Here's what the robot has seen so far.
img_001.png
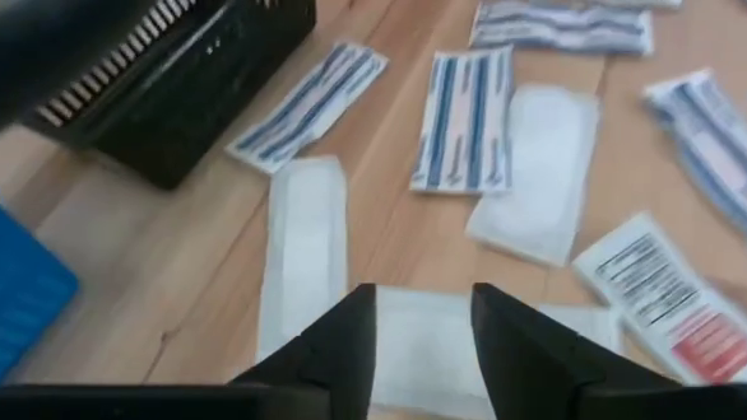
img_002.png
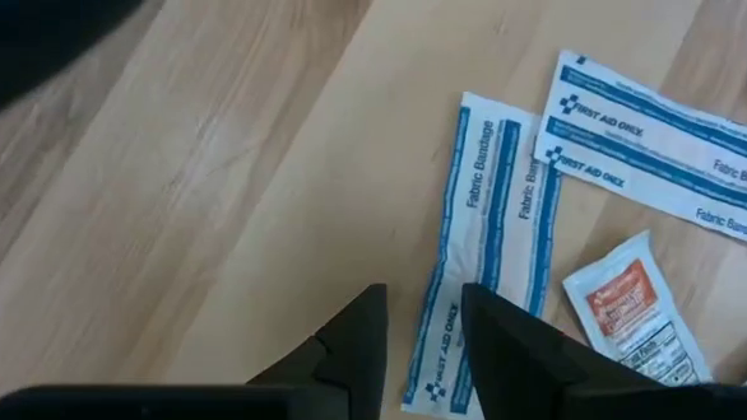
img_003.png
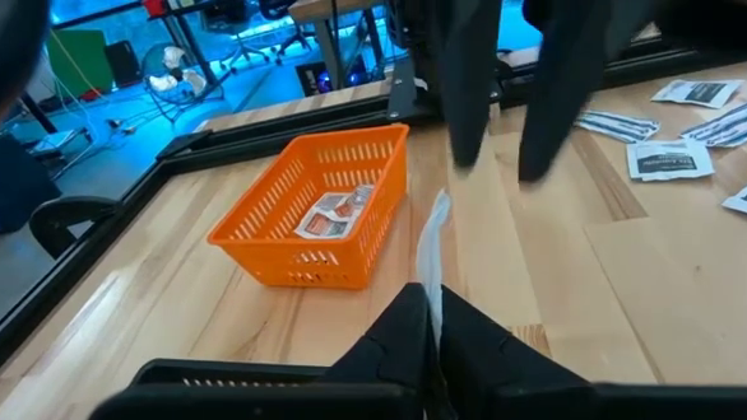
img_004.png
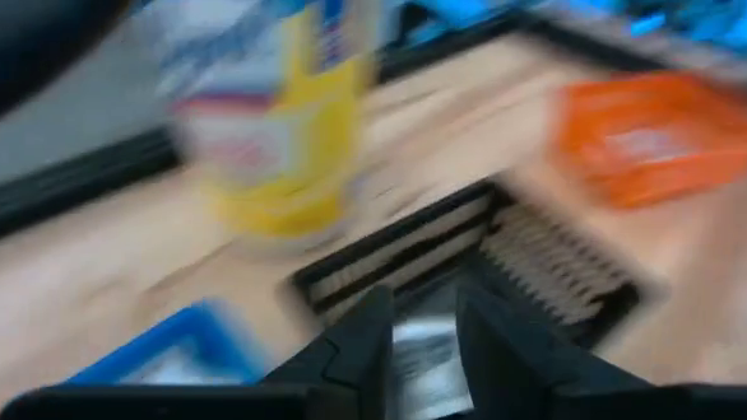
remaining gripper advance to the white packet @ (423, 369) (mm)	89
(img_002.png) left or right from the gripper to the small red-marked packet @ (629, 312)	right
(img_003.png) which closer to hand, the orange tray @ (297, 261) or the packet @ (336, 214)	orange tray
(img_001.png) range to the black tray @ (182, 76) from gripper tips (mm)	140
